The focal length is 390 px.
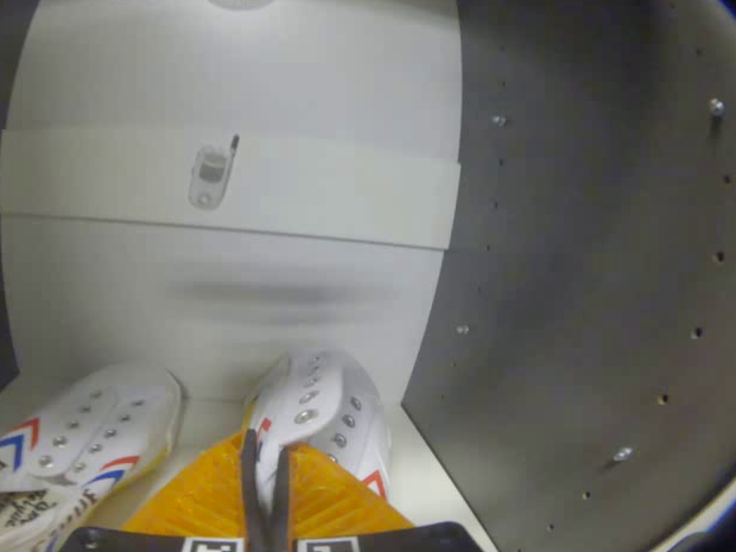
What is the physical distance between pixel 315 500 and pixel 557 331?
147 mm

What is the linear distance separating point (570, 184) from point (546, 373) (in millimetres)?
109

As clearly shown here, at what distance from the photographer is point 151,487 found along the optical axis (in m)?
0.164

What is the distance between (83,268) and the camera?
219 millimetres

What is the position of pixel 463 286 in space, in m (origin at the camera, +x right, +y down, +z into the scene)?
(0.070, 0.009, 0.276)

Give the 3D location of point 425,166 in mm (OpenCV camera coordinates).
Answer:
(46, -92, 280)

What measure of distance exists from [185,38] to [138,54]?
0.118 ft

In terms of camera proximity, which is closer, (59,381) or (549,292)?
(549,292)

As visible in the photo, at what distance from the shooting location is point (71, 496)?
0.108 metres

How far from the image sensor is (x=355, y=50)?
0.244 metres

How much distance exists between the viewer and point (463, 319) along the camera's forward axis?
0.887 ft

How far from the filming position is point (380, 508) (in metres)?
0.091

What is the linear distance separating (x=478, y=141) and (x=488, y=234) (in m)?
0.079

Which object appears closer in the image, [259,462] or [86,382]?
[259,462]

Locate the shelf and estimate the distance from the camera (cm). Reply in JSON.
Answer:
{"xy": [438, 500], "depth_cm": 20.0}

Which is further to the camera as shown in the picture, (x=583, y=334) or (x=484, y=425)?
(x=484, y=425)

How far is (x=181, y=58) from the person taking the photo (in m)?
0.205

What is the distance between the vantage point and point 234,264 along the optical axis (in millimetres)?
255
